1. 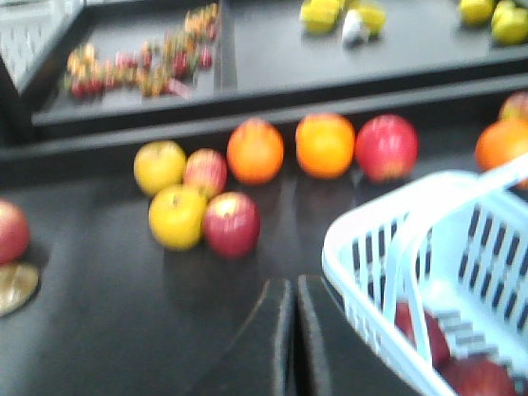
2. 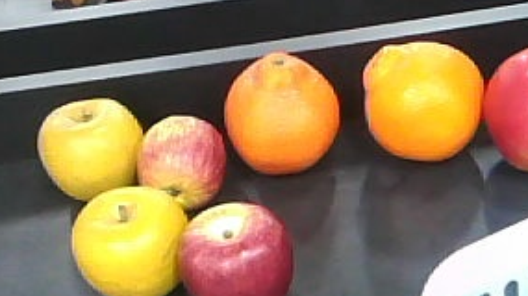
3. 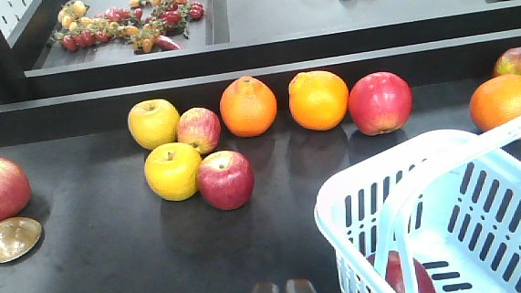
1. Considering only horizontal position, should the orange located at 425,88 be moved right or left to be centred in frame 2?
left
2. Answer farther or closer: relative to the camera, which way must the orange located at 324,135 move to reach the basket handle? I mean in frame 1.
closer
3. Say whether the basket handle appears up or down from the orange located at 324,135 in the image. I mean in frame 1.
down
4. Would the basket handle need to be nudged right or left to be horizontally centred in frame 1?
left
